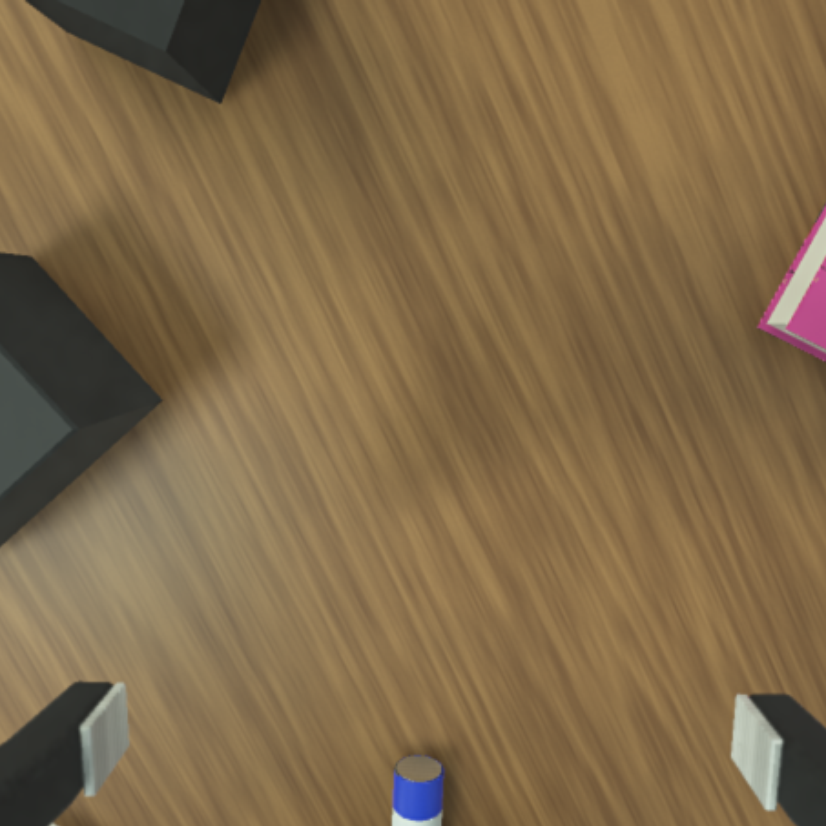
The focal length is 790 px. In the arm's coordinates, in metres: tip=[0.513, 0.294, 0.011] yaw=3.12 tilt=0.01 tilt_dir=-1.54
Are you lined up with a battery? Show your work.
Battery: pixel (416, 815)
Where the gripper would land: (430, 550)
Gap right in the picture ≈ -0.002 m
Gap up in the picture ≈ -0.073 m
Picture right, in the arm's axes = (cos(yaw), sin(yaw)) = (cos(3.12), sin(3.12)) = (-1.000, 0.022)
Picture up, in the arm's axes = (-sin(yaw), cos(yaw)) = (-0.022, -1.000)
Move = gap right · picture right + gap up · picture up = -0.002 · (-1.000, 0.022) + (-0.073) · (-0.022, -1.000) = (0.004, 0.073) m
New position = tip + move = (0.513, 0.294) + (0.004, 0.073) = (0.517, 0.367) m
Length of the move = √(0.004² + 0.073²) = 0.073 m
Lined up (within 0.02 m)? 0.073 ≥ 0.02, so no
